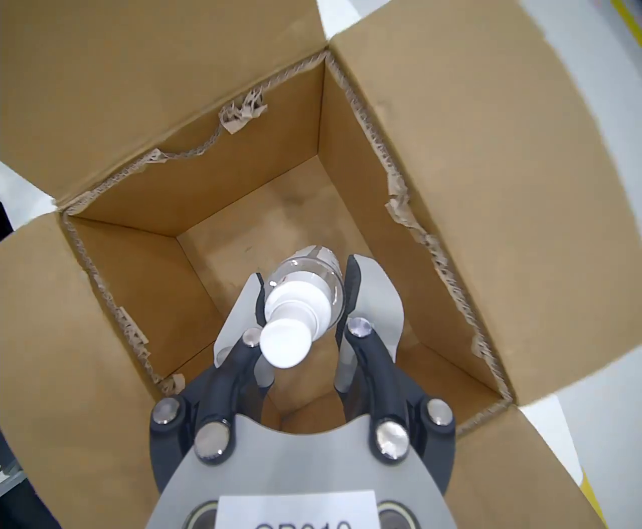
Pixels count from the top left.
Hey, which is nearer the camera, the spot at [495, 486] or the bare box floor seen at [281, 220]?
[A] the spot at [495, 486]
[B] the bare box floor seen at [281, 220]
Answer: [A] the spot at [495, 486]
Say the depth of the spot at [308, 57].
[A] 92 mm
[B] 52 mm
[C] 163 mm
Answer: [C] 163 mm
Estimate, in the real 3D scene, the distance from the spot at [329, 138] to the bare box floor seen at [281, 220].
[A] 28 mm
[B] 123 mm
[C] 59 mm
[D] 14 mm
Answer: [B] 123 mm
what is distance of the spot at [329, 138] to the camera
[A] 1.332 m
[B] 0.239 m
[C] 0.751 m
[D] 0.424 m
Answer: [B] 0.239 m
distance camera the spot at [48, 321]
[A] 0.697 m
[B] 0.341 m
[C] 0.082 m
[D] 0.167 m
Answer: [D] 0.167 m
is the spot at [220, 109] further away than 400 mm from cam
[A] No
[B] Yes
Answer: [A] No
